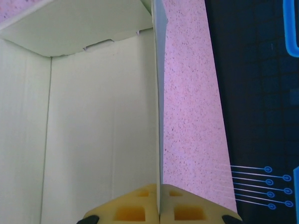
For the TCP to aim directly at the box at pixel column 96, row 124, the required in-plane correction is 4 cm left and 1 cm up.
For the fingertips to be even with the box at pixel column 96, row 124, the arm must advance 5 cm.
